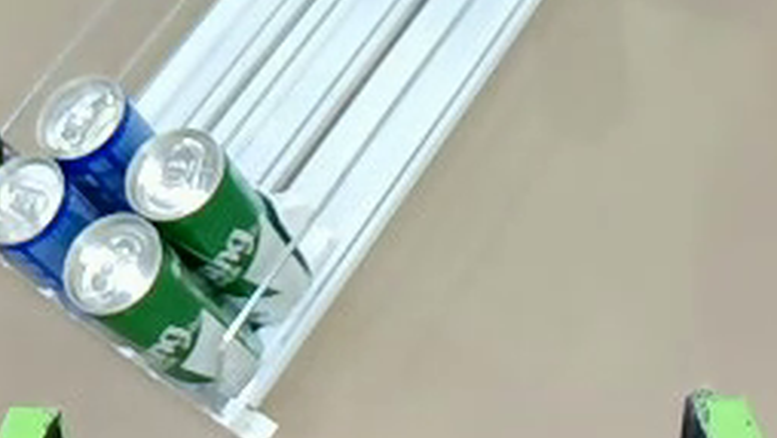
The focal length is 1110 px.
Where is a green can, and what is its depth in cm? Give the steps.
Location: (188, 185)
Endpoints: (188, 255), (254, 192)
Span in the image = sqrt((254 - 188)**2 + (255 - 192)**2) = 91 px
Real span ~ 4.6 cm
Depth = focal length * real span / span in the image = 1110 * 4.6 / 91 = 56.1 cm
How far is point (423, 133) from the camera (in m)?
0.662
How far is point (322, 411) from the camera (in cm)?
58.7
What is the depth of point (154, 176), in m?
0.524
